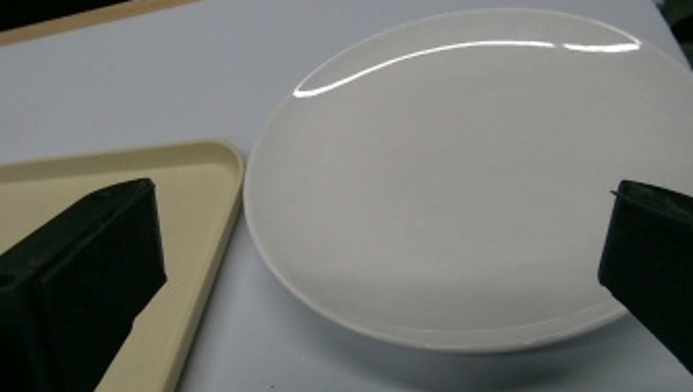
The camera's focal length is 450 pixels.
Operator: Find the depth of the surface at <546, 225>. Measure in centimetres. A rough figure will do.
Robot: about 18 centimetres
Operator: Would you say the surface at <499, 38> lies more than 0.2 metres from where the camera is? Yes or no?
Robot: yes
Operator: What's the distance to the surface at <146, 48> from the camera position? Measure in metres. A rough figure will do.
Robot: about 0.40 metres
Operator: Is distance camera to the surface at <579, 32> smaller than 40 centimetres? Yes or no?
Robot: yes
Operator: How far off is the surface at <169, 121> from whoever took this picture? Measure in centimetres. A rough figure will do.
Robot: about 31 centimetres
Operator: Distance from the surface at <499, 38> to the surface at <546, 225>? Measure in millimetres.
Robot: about 131 millimetres
